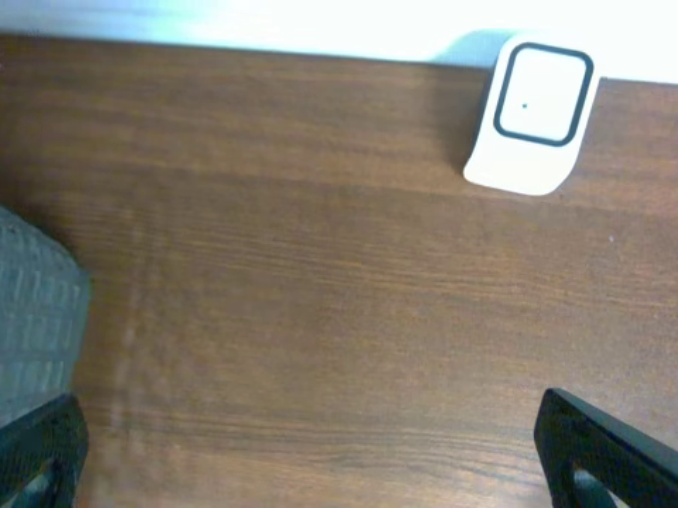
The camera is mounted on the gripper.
the spot at [660, 81]/the spot at [499, 148] farther from lens: The spot at [660, 81].
Distance (the spot at [290, 288], the spot at [499, 148]): 24 cm.
the spot at [36, 203] distance to camera: 48 cm.
the spot at [300, 342] range from camera: 45 cm.
the spot at [290, 288] depth from viewpoint: 46 cm.
depth of the spot at [221, 416]: 43 cm.
